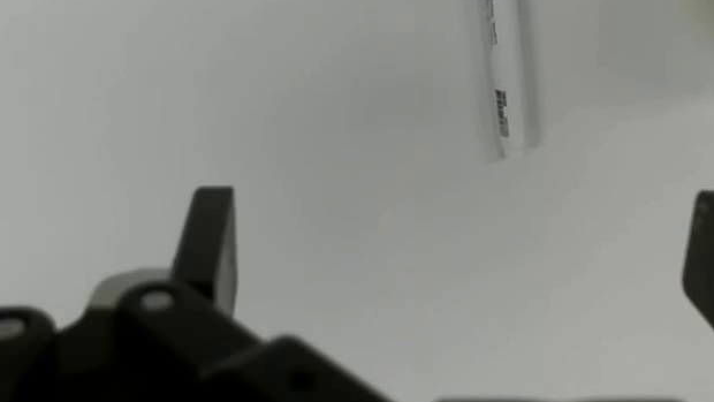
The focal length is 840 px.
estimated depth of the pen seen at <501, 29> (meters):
0.41
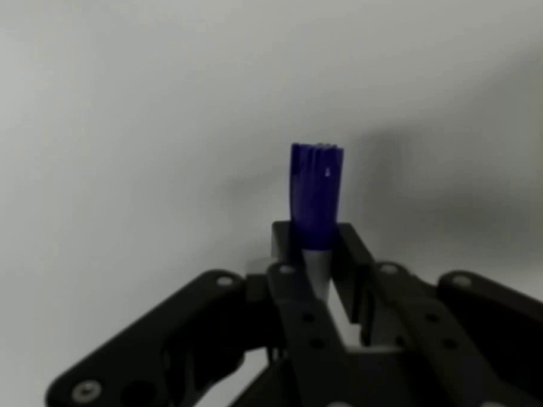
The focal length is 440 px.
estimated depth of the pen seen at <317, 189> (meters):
0.15
